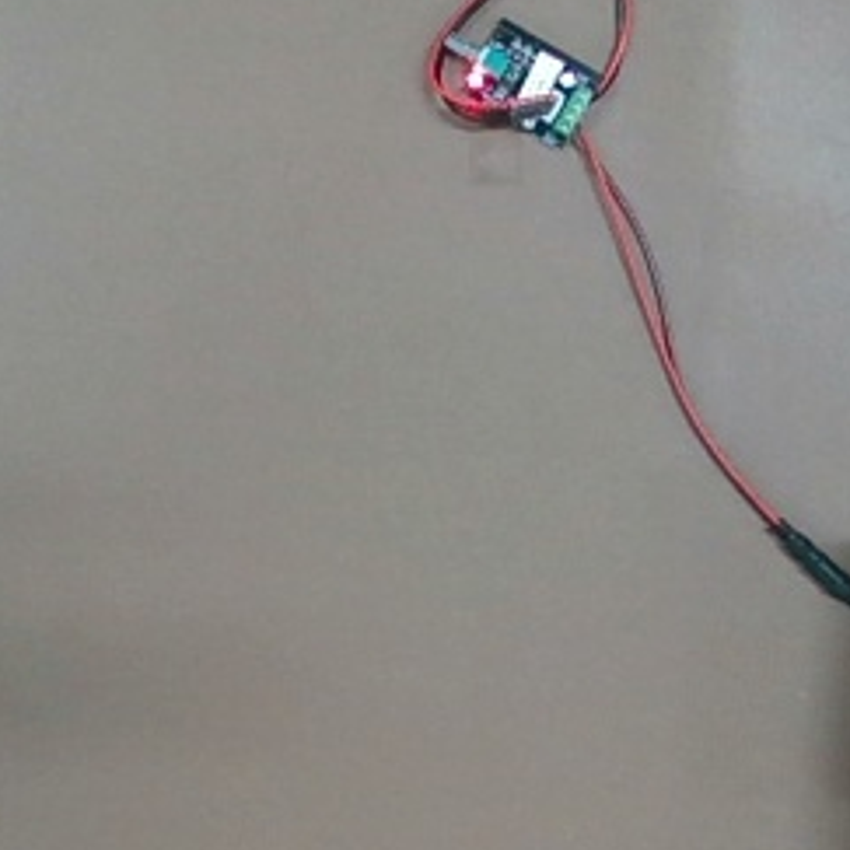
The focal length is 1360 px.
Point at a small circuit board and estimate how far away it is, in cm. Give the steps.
Location: (519, 75)
Edge pixels: (474, 52), (583, 115)
Apparent size = √((583 − 474)² + (115 − 52)²) = 126 px
Physical size ≈ 5.2 cm
Distance from the camera = focal length × physical size / apparent size = 1360 × 5.2 / 126 = 56.1 cm
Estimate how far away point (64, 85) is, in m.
0.567
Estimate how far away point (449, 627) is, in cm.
59.6
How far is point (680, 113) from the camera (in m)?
0.574
